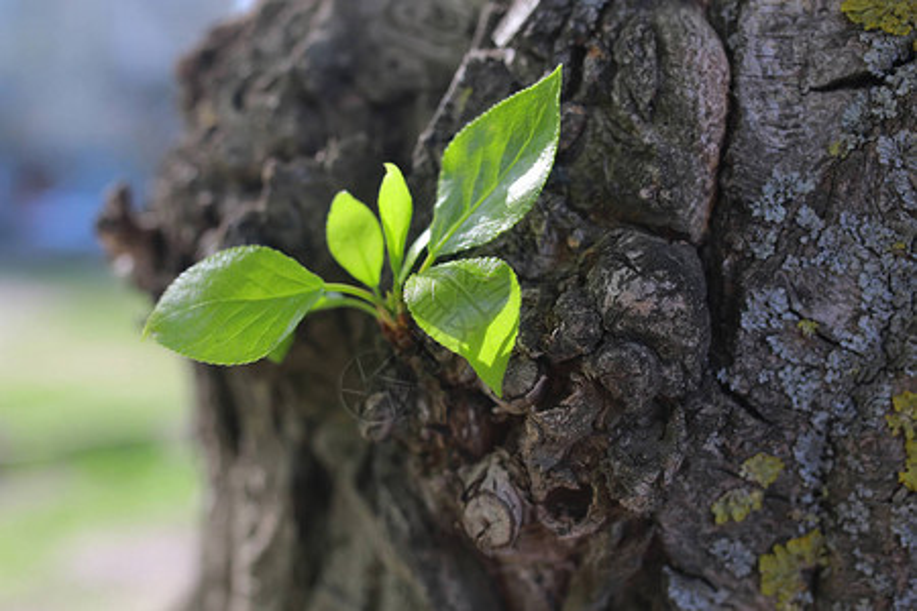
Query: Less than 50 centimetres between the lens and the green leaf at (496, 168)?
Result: Yes.
